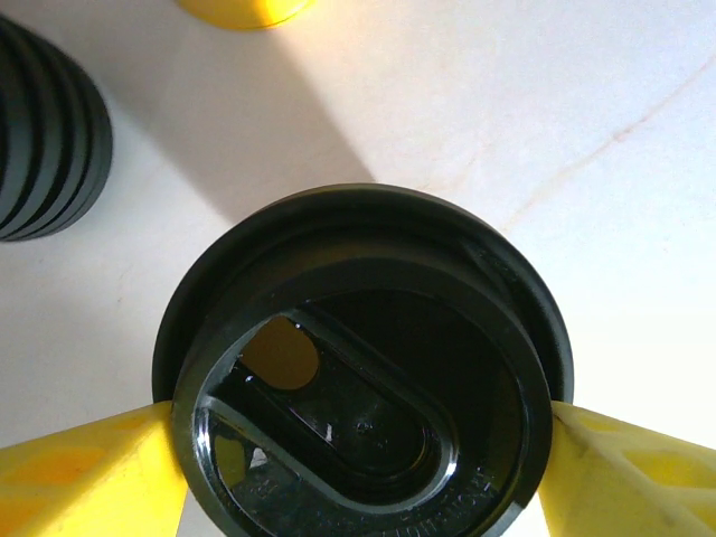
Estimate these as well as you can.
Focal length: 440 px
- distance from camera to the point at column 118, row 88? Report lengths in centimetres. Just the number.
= 20
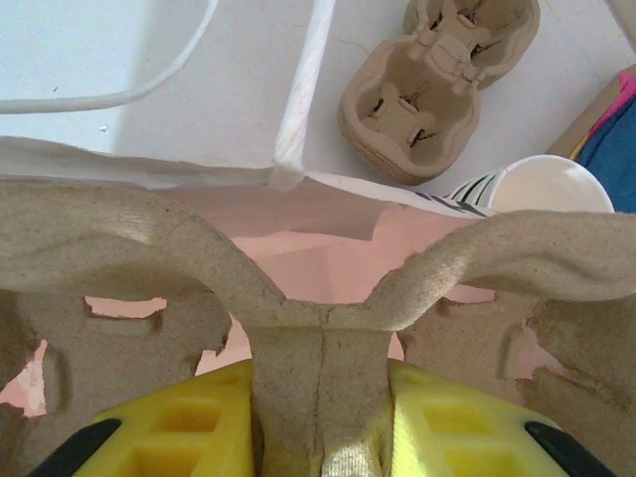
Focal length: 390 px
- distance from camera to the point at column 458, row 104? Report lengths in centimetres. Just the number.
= 33
